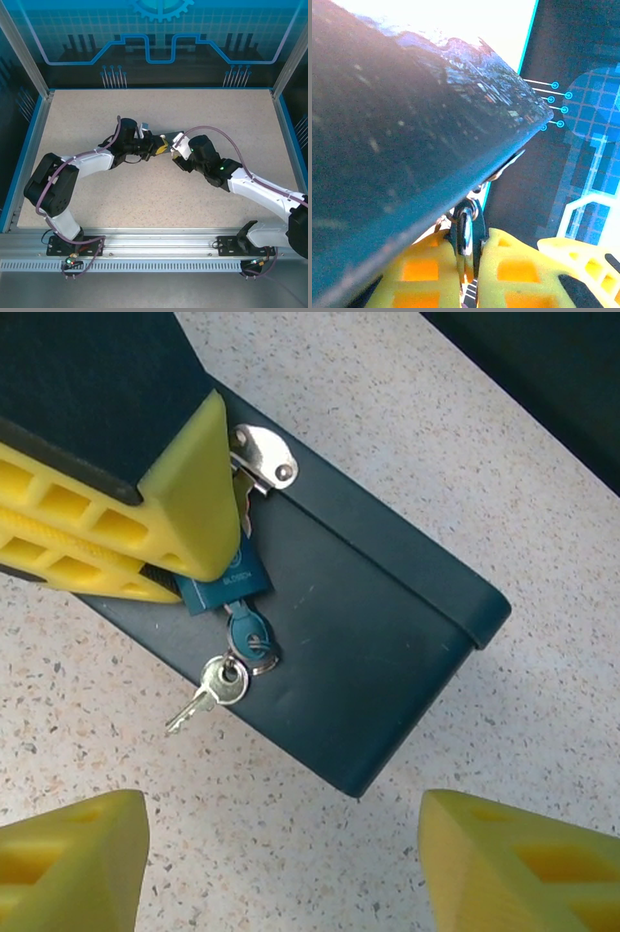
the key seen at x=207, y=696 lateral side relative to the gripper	left
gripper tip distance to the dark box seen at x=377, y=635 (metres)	0.064
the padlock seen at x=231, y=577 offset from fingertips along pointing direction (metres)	0.053
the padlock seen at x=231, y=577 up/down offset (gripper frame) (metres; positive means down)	-0.027
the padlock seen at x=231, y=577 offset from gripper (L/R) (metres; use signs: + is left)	0.013
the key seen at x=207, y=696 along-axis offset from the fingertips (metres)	0.049
